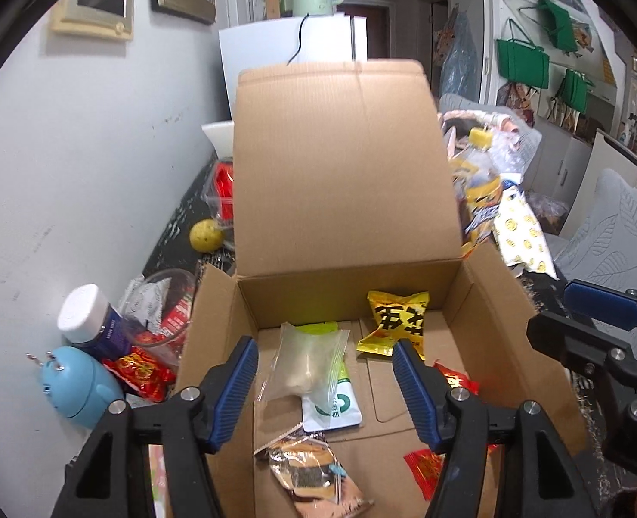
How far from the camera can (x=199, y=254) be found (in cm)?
41.7

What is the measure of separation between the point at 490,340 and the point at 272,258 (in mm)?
223

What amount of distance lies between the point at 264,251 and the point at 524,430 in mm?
236

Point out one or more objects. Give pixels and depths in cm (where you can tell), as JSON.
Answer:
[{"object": "blue whale-shaped gadget", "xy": [78, 386]}, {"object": "yellow ball", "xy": [205, 235], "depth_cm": 38.7}, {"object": "green-and-white sachet", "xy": [337, 409], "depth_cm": 21.2}, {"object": "yellow packet", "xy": [394, 326], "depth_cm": 25.2}, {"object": "brown packet", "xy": [315, 468], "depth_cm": 16.9}, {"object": "white-capped jar", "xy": [87, 318]}]

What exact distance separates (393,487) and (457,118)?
2.489 feet

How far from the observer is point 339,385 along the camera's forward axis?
230 millimetres

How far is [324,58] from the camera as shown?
0.723m

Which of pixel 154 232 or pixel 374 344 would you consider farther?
pixel 154 232

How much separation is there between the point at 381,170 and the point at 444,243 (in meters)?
0.097

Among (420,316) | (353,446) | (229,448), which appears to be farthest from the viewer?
(420,316)

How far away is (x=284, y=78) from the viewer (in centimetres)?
25.5

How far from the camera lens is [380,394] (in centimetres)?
23.4

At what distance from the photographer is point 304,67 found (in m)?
0.257

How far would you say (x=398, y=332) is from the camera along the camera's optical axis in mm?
254

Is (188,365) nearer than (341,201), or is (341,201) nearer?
(188,365)

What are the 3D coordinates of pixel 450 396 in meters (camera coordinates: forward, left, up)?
(0.069, -0.042, -0.044)

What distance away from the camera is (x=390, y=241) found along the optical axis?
0.248 m

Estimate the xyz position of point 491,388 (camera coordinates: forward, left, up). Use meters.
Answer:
(0.189, -0.165, -0.121)
